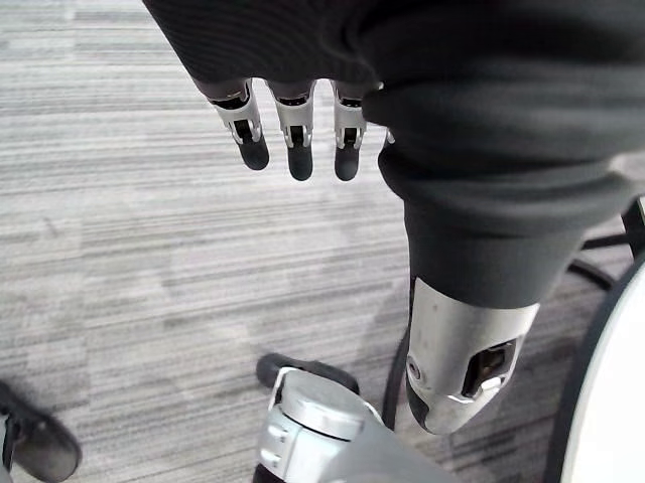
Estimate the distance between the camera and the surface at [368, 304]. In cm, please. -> 55.4 centimeters or so.
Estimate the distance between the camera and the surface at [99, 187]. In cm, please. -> 51.0 centimeters or so.
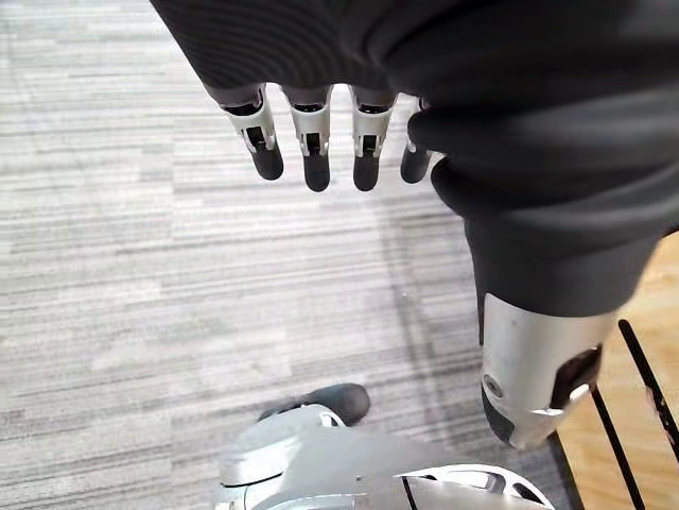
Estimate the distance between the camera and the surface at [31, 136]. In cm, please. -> 65.3 centimeters or so.
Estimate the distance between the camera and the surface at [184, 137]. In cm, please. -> 70.1 centimeters or so.
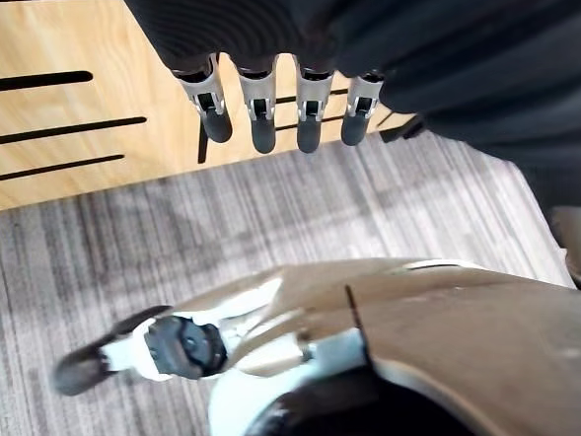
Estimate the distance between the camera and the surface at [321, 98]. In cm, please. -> 14.0 centimeters or so.
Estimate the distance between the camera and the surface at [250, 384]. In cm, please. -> 9.5 centimeters or so.
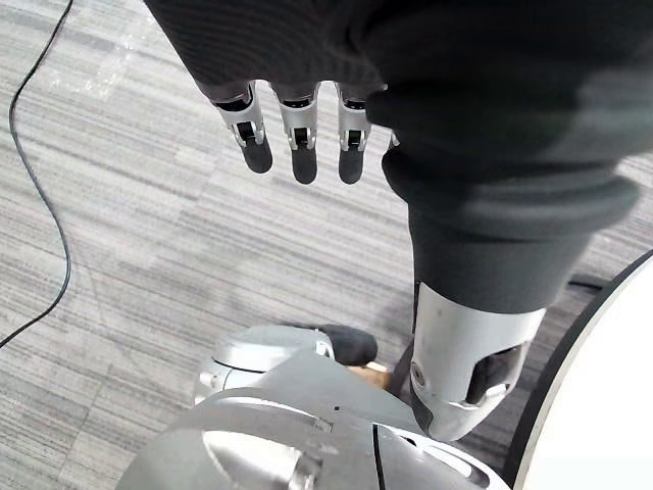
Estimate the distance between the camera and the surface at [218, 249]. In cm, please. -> 55.5 centimeters or so.
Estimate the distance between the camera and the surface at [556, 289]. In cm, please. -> 6.4 centimeters or so.
